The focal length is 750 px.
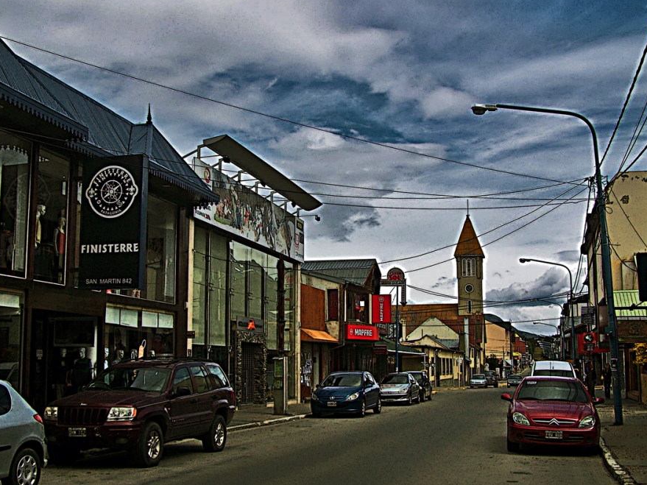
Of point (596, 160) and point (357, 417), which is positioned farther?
point (357, 417)

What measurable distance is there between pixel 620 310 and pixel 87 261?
84.6 feet

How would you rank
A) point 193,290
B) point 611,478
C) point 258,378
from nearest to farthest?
1. point 611,478
2. point 193,290
3. point 258,378

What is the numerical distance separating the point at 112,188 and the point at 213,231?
27.5 ft

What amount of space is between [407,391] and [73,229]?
20327 millimetres

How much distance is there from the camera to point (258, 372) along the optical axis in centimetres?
2936

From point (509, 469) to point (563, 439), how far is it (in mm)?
2175

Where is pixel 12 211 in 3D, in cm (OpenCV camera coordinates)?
(-673, -67, 1612)

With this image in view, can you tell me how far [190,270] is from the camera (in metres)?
24.0

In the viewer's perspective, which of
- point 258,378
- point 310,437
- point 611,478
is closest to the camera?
point 611,478

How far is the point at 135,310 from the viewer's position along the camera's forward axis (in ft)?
68.7

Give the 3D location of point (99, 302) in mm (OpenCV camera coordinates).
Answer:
(-5662, 1504, 18824)

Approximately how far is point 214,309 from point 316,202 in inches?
337

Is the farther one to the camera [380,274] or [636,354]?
[380,274]

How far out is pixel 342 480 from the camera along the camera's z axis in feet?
35.8

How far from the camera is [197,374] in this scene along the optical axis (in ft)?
48.1

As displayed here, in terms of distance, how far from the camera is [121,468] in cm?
1229

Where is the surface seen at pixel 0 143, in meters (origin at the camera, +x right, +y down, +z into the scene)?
(-6.83, -2.10, 15.77)

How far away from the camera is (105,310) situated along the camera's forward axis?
62.9ft

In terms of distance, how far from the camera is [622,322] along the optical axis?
28773mm

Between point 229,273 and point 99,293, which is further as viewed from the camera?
point 229,273

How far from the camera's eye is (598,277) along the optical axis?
5335 centimetres

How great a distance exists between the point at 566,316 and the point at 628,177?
25932mm
